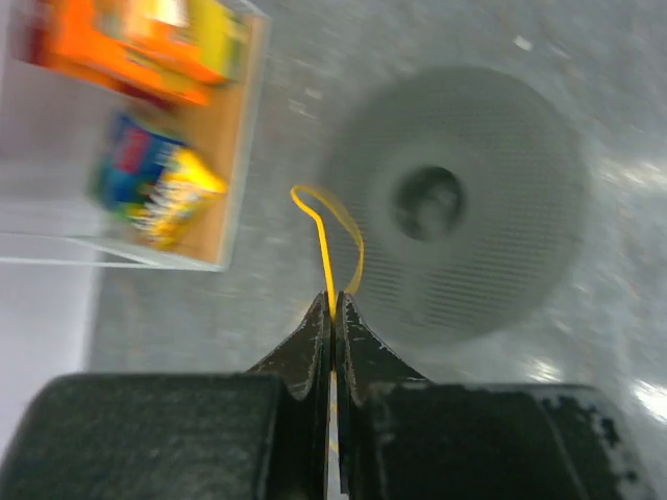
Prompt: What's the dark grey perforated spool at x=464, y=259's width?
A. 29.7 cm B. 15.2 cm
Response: B

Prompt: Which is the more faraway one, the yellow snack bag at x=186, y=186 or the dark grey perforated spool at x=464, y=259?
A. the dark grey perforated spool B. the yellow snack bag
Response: B

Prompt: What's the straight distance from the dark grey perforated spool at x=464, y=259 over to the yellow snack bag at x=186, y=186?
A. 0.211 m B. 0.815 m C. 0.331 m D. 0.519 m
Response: C

